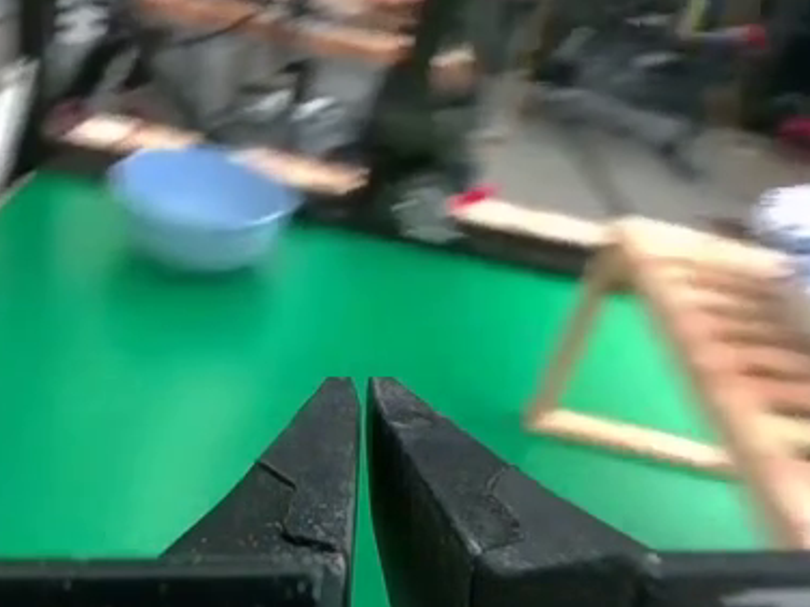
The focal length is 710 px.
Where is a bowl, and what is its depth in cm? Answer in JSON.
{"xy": [194, 222], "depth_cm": 55.7}
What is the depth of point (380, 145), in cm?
70.1
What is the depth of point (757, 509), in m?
0.252
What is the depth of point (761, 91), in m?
4.595
